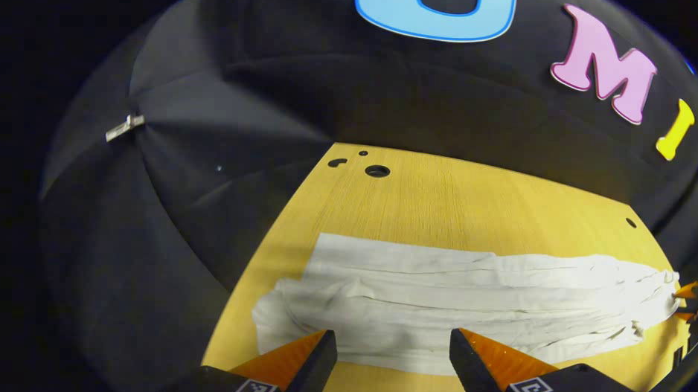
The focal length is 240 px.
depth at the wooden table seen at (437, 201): 0.445 metres.
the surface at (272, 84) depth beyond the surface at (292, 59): 0.068 metres.
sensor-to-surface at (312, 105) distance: 0.554 metres.
